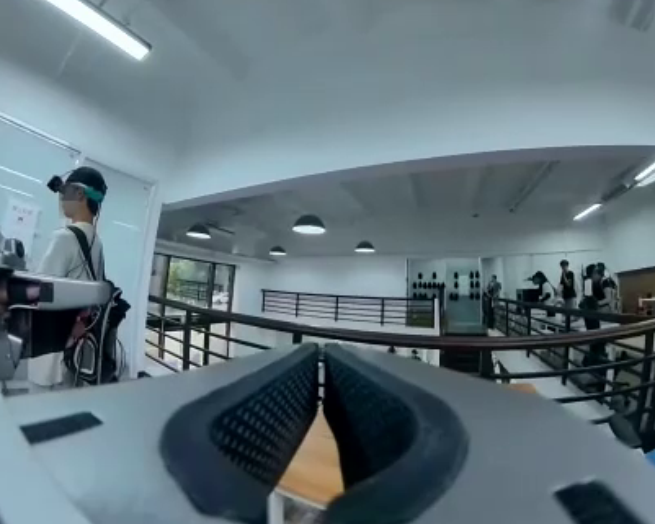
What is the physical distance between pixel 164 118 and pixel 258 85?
4.407ft

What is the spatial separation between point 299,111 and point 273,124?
0.972 feet

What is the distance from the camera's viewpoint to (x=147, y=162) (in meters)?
2.385

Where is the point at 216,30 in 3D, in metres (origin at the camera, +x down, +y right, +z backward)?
(-2.263, -1.129, -1.674)

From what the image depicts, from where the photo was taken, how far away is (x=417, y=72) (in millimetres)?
1538

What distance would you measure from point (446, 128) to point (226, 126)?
2.309 m

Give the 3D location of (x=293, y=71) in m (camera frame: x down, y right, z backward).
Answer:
(-1.976, -0.362, -2.089)

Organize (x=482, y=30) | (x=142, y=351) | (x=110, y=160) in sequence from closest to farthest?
1. (x=482, y=30)
2. (x=110, y=160)
3. (x=142, y=351)

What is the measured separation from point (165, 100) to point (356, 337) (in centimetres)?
350.3

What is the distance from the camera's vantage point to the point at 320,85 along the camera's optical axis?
75.40 inches

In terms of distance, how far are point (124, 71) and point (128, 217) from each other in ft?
5.632

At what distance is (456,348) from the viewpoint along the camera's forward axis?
137.1 cm

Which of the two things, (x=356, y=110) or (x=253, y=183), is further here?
(x=253, y=183)

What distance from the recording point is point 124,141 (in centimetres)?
208.5

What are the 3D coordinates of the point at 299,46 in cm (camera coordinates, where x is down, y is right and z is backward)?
(-223.7, -29.3, -198.1)

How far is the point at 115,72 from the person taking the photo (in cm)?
172.6

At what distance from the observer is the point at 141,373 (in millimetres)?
2423

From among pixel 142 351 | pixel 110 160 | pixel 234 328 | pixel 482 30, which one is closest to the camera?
pixel 482 30

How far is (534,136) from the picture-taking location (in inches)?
46.05

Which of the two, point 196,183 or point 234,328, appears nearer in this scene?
point 196,183

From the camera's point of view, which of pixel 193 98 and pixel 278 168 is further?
pixel 193 98

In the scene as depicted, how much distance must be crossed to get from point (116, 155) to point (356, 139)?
257.8cm

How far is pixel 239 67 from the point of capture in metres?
2.185
